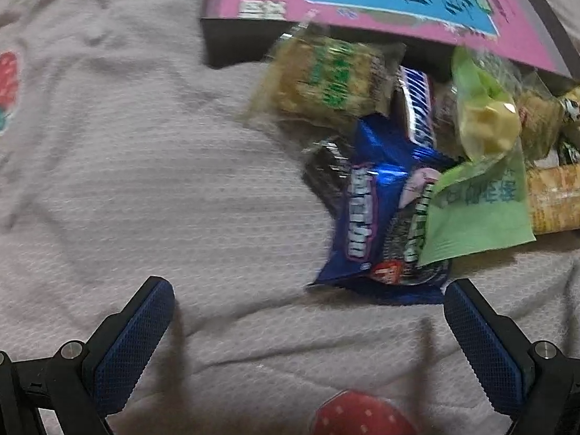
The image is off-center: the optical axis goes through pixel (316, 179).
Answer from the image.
Relative to the camera, what is the 3D location of the blue packet? Give three values in centimetres along the axes x right, y down, z forward. -> [2.0, 1.5, 11.8]
Along the camera axes (x right, y down, z forward), how far is the green label from the camera in each direction? Give signed values in centimetres. -> [1.0, -4.9, 14.4]
What are the coordinates, in centimetres, of the pale green sachet in a camera-centered frame with axes x right, y down, z forward? -> [8.0, 1.4, 13.7]
